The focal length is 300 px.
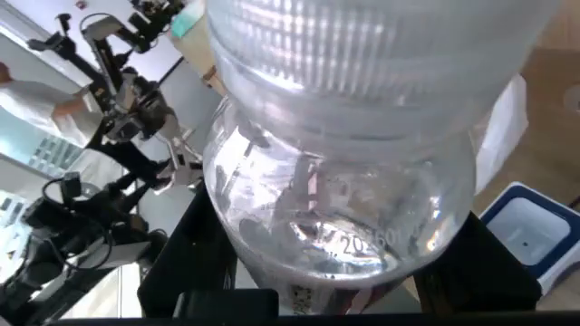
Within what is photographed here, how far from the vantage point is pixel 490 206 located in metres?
0.403

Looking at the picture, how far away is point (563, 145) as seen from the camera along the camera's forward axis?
426 millimetres

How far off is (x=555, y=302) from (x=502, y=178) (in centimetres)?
17.7

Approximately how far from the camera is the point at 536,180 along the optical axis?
0.423 m

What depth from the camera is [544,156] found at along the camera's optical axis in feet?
1.425

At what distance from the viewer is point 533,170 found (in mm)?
433

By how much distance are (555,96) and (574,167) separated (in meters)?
0.132

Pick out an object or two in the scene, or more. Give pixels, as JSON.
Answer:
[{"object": "bottle", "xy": [344, 181]}]

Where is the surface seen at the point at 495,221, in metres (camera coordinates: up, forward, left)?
(-0.080, 0.398, -0.280)

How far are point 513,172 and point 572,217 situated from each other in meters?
0.095

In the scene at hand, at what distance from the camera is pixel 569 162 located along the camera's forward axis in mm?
411

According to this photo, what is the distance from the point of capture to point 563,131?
0.436 meters

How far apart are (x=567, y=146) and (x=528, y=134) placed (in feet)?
0.169

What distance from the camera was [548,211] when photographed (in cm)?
38.4

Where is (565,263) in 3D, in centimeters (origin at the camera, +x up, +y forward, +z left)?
(-12.3, 35.4, -33.4)
